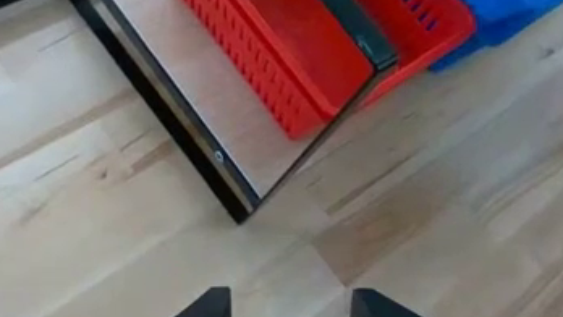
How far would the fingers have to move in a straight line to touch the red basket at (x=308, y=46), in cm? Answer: My estimate: 26.2 centimeters.
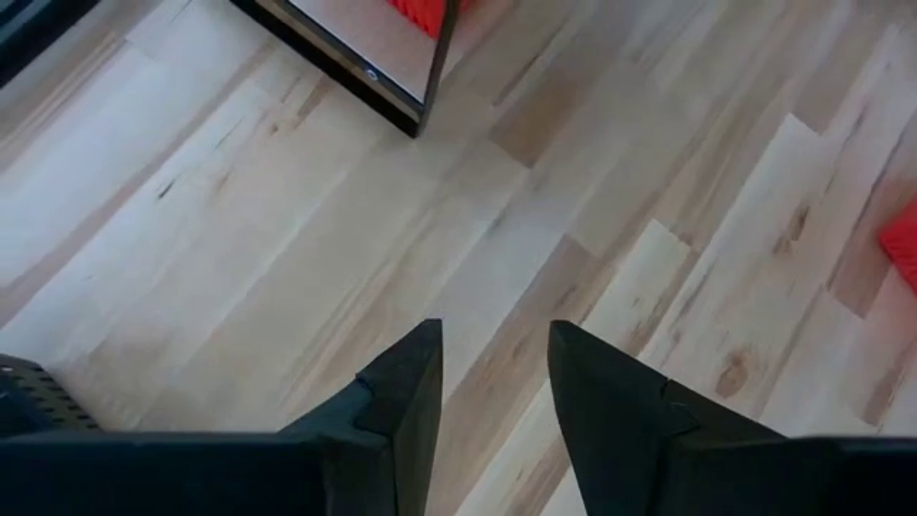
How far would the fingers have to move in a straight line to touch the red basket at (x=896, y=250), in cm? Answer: My estimate: 39.6 centimeters.
